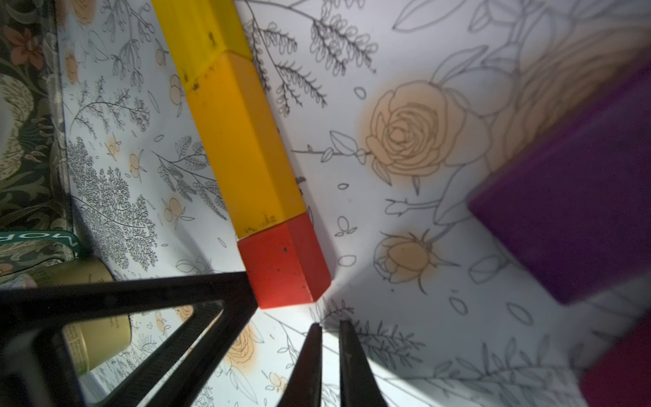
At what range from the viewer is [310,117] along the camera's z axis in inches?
3.42

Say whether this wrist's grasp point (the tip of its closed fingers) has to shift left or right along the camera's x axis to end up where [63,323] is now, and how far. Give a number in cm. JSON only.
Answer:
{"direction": "left", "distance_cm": 7.5}

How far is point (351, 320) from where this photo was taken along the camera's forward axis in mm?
96

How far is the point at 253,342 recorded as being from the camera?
0.131m

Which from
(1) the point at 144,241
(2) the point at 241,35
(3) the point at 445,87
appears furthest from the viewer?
(1) the point at 144,241

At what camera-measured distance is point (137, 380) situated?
0.098 metres

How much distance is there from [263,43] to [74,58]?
0.595ft

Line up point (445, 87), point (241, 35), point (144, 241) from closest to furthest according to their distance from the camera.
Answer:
1. point (445, 87)
2. point (241, 35)
3. point (144, 241)

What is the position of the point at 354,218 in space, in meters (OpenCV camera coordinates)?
(0.010, 0.005, 0.086)

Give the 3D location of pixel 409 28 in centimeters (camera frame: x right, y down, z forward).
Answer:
(2.4, -4.8, 6.7)

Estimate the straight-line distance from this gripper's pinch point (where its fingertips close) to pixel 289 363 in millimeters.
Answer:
42

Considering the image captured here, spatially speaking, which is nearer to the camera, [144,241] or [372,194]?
[372,194]

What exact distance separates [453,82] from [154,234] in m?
0.191

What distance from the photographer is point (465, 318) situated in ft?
0.245

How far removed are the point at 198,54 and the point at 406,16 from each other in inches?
2.94

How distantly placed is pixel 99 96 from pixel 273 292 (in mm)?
186

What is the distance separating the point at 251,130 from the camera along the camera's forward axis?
8.3 cm

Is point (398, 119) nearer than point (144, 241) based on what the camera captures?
Yes

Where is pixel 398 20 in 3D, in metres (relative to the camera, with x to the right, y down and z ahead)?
(0.021, -0.051, 0.067)

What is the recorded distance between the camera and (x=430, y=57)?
0.066 meters

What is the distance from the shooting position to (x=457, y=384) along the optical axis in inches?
3.16

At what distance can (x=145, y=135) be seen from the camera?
142mm

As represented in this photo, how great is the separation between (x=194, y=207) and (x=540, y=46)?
6.09 inches

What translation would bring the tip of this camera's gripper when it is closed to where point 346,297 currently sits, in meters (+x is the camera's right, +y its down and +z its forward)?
(0.007, -0.015, 0.000)

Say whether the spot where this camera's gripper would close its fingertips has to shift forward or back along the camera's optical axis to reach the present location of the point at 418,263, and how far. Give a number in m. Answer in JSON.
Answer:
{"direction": "back", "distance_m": 0.017}

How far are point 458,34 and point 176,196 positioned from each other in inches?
6.07

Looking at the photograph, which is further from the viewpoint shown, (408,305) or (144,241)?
(144,241)
